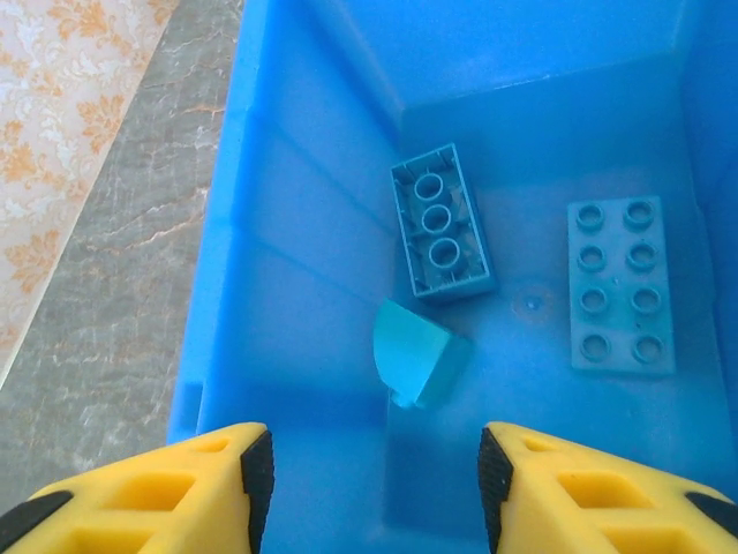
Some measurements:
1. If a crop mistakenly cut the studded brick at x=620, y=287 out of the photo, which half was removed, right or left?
right
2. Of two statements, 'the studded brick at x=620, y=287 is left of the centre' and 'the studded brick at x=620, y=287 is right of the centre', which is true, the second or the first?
the second
